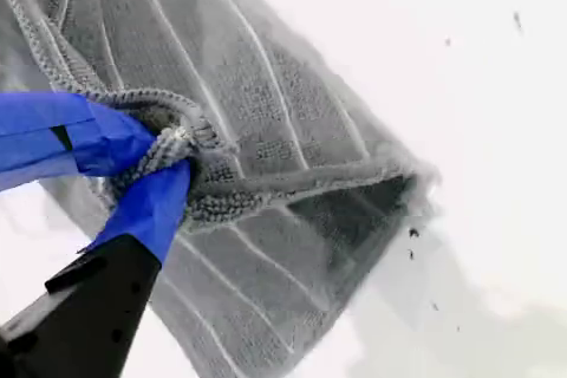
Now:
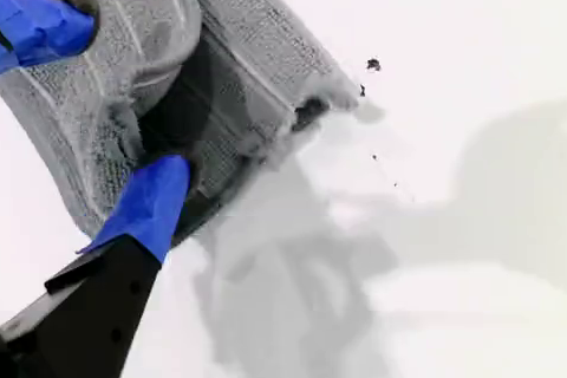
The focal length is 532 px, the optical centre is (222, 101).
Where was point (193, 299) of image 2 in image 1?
out of view
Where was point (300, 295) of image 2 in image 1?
out of view
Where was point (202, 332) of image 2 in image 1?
out of view
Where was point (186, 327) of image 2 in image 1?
out of view
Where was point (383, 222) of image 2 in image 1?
[442, 365]
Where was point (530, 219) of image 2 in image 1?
[560, 344]
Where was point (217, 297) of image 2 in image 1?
out of view
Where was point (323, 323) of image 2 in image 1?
out of view
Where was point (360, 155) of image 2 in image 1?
[409, 306]
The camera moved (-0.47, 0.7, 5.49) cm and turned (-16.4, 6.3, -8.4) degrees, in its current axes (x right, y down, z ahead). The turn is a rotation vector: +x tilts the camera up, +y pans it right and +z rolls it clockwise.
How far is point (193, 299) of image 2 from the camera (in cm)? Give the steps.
In image 1: out of view, so can't triangulate
Depth by eye: about 21.9 cm
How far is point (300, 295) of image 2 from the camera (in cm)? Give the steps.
In image 1: out of view, so can't triangulate
Depth by eye: about 19.3 cm
